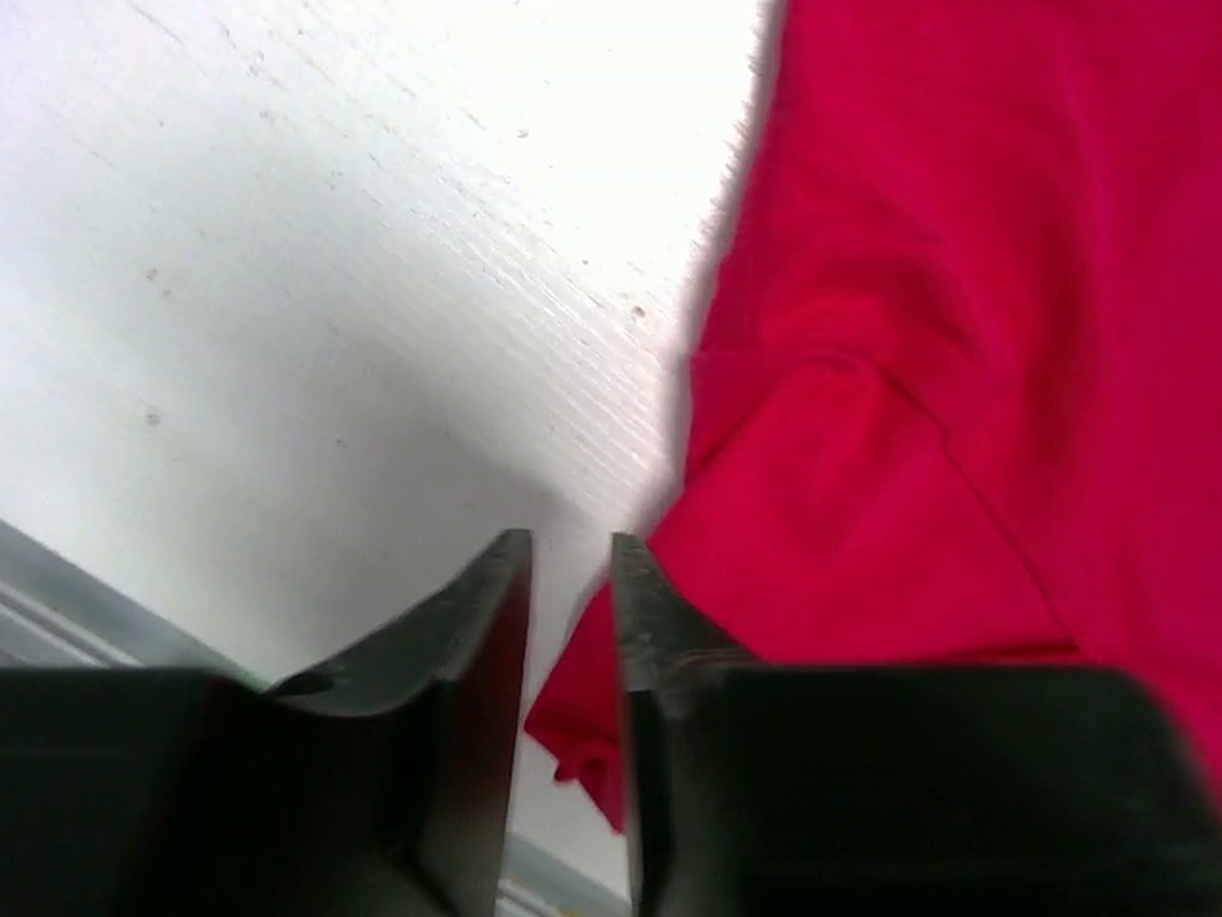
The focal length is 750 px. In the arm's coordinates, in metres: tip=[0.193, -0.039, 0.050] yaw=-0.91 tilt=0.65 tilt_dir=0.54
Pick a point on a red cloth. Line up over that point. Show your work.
Red cloth: pixel (957, 444)
Where the gripper would land: (561, 493)
Offset right in the picture ≈ 0.096 m
Offset up in the picture ≈ 0.014 m
Picture right, in the arm's axes = (cos(yaw), sin(yaw)) = (cos(-0.91), sin(-0.91)) = (0.614, -0.790)
Picture up, in the arm's axes = (-sin(yaw), cos(yaw)) = (0.790, 0.614)
Move = offset right * picture right + offset up * picture up = 0.096 * (0.614, -0.790) + 0.014 * (0.790, 0.614) = (0.070, -0.067) m
Goal = tip + move = (0.193, -0.039) + (0.070, -0.067) = (0.263, -0.106) m
Distance to move = sqrt(0.070^2 + (-0.067)^2) = 0.097 m
Lined up before moving (within 0.02 m)? 0.097 >= 0.02, so no
